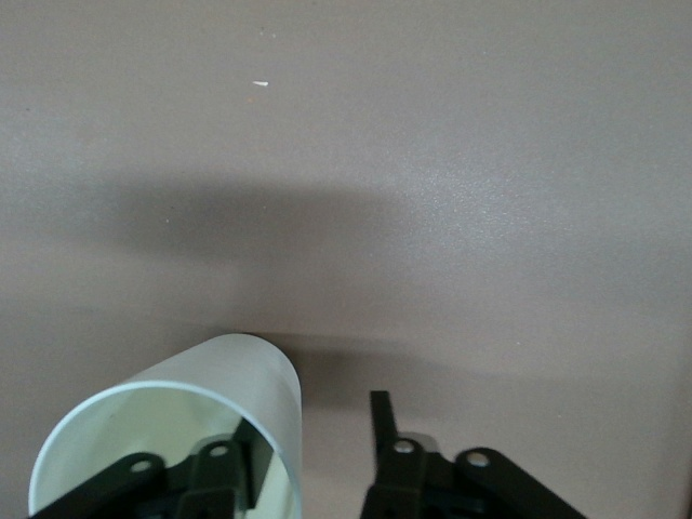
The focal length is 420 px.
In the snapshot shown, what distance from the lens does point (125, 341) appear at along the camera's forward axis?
193 mm

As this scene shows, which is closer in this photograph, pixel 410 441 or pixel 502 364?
pixel 410 441

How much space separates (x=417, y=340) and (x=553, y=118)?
0.370 feet

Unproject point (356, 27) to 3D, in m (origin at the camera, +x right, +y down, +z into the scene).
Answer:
(0.003, -0.099, 0.175)

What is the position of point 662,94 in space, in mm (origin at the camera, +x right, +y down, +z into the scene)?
(133, -71, 176)

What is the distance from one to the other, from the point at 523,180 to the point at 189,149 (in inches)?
5.76

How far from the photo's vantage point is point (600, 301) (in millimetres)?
186

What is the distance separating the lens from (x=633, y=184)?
0.180 metres

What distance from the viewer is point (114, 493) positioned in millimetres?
97

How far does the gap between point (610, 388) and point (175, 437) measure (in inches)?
7.82

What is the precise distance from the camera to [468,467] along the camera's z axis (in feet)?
0.345

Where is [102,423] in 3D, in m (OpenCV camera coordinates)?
(-0.082, 0.054, 0.139)

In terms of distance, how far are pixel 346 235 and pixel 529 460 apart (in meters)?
0.136

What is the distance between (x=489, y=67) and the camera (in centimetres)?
17.6

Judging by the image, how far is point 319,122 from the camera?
180 mm

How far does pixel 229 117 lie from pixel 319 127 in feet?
0.129

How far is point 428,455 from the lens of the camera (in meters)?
0.120

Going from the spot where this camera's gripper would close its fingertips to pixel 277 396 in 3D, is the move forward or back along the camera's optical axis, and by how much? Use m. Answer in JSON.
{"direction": "back", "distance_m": 0.021}

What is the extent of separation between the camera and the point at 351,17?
0.574ft

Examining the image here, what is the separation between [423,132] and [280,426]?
129mm

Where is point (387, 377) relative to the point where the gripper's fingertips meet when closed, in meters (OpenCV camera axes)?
(0.029, -0.006, 0.029)

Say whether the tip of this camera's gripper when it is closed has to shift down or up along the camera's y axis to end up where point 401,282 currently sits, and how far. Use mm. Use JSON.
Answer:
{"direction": "up", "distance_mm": 50}

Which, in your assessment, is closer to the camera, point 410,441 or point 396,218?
point 410,441

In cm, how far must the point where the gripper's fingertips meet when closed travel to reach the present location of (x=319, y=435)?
3.9
